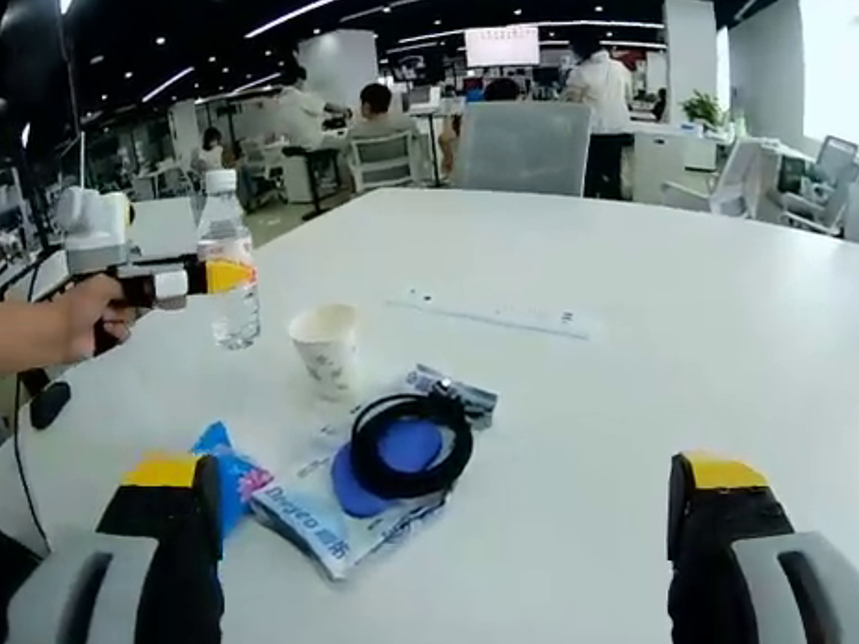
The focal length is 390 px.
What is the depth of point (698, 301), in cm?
48.7
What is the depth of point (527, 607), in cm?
19.3
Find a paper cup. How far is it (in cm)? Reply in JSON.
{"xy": [323, 347], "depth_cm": 36.1}
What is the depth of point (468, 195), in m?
1.066
